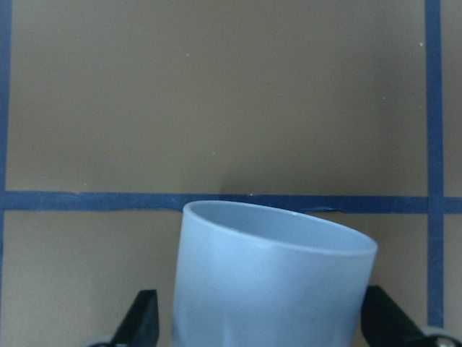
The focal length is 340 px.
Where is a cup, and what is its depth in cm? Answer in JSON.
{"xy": [274, 289], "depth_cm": 11.2}
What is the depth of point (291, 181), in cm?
18.5
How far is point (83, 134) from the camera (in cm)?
17.4
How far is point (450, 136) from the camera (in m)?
0.195
